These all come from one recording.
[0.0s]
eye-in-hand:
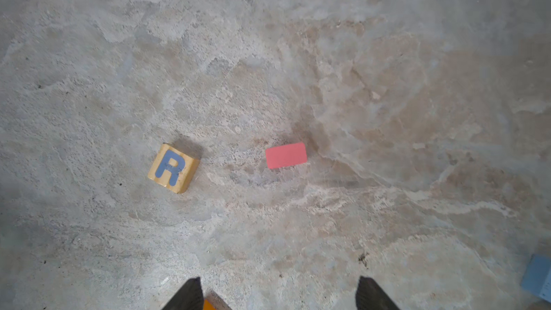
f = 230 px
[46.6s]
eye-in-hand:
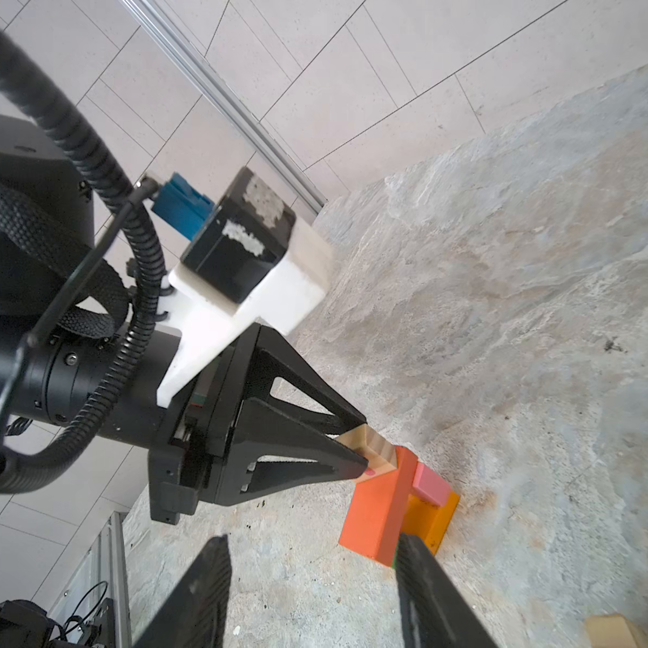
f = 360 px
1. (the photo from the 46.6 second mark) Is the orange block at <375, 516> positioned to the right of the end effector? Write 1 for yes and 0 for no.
1
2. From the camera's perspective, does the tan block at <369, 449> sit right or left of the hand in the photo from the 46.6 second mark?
Right.
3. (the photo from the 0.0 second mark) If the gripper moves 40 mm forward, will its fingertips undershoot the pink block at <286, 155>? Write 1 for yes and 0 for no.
1
